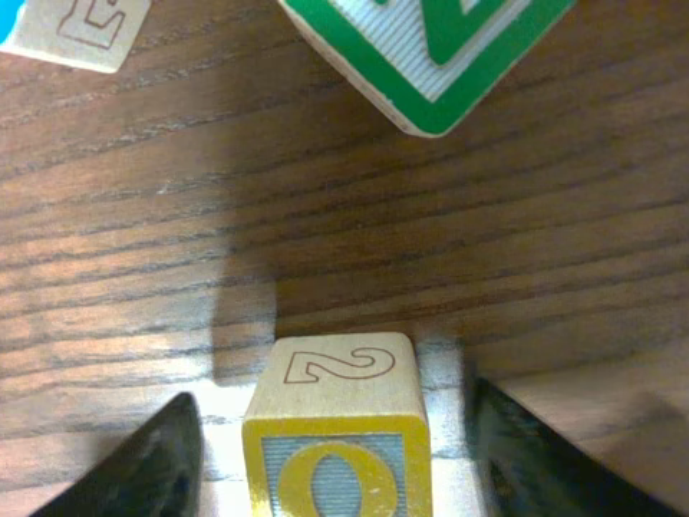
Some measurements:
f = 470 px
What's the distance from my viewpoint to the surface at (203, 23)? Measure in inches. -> Close to 3.4 in.
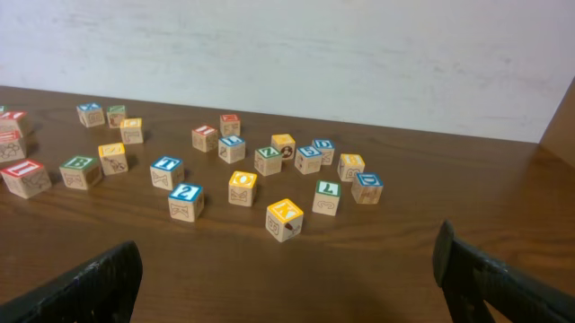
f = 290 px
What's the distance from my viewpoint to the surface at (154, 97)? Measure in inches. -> Close to 24.0 in.
